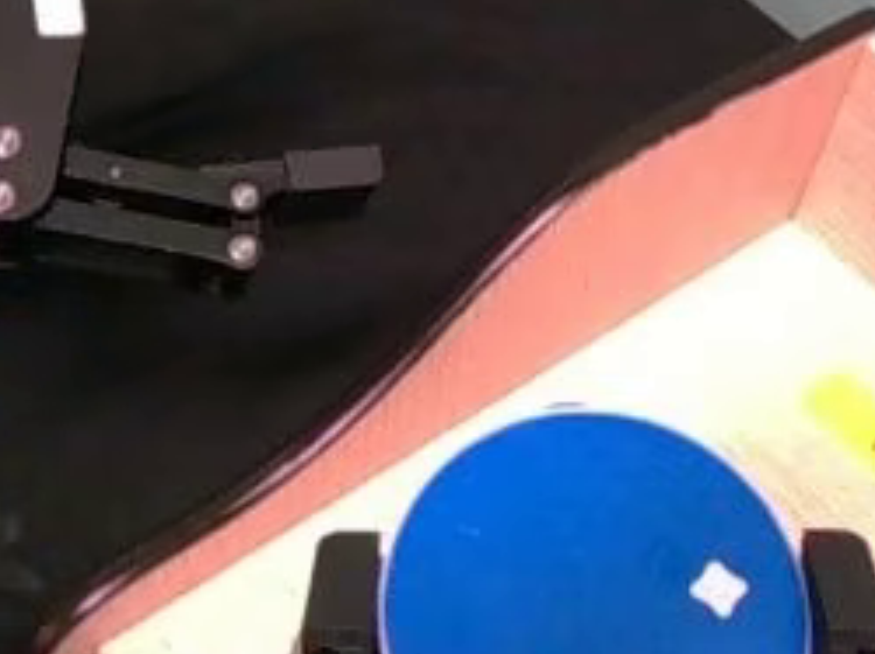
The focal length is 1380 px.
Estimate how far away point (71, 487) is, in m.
0.328
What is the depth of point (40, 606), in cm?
30.5
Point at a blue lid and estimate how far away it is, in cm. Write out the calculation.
Location: (589, 603)
Endpoints: (386, 620), (806, 620)
Apparent size = 806 - 386 = 420 px
Actual size ≈ 4.8 cm
Depth = focal length × actual size / apparent size = 1380 × 4.8 / 420 = 15.8 cm
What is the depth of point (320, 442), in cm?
23.0
